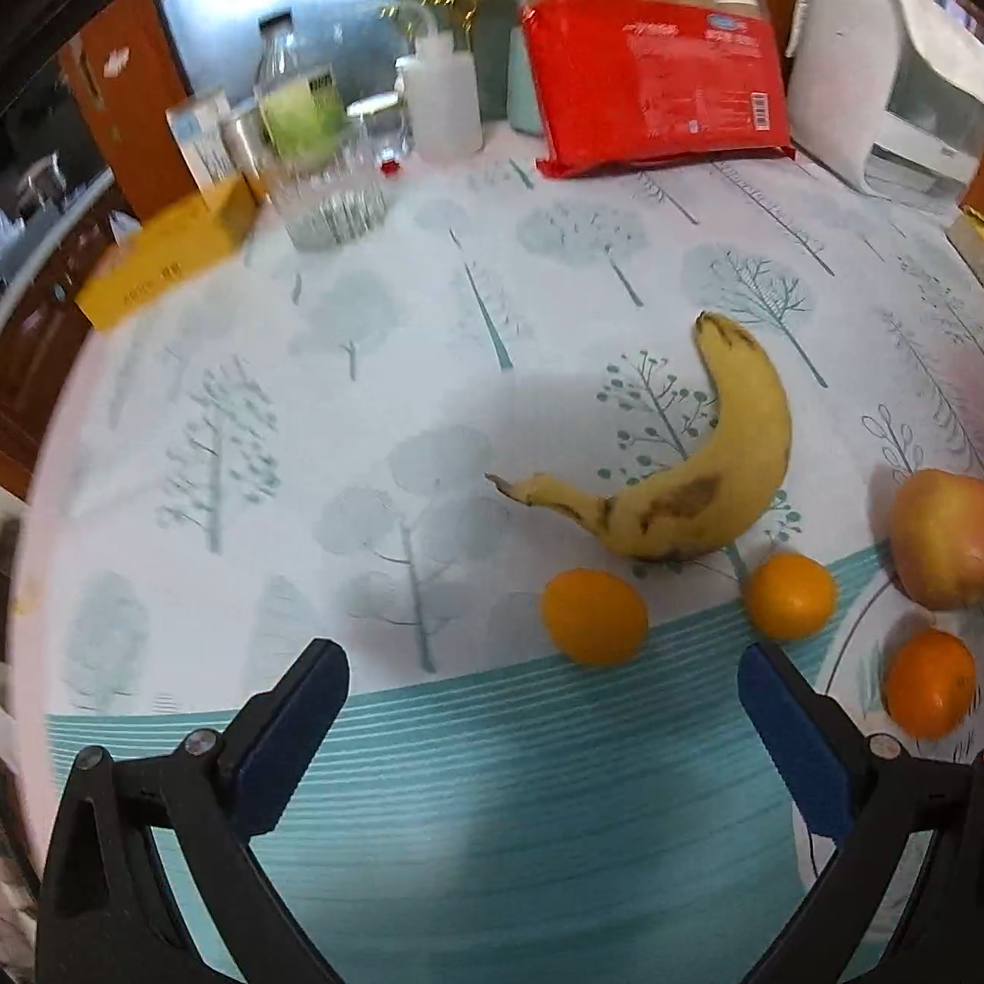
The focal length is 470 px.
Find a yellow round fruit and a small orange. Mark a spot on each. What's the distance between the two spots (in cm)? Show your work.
Yellow round fruit: at (596, 616), depth ≈ 14.4 cm
Small orange: at (789, 596), depth ≈ 14.3 cm
Difference in the image plane ≈ 6.9 cm
Depth difference = 14.4 − 14.3 = 0.1 cm
Total distance = √(difference in the image plane² + depth difference²) = √(6.9² + 0.1²) = 6.9 cm
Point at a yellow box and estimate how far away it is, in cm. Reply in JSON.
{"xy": [188, 237], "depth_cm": 25.4}
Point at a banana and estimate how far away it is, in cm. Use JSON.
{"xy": [689, 510], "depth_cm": 15.6}
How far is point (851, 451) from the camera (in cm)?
19.6
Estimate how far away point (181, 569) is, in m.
0.180
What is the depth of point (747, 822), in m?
0.135
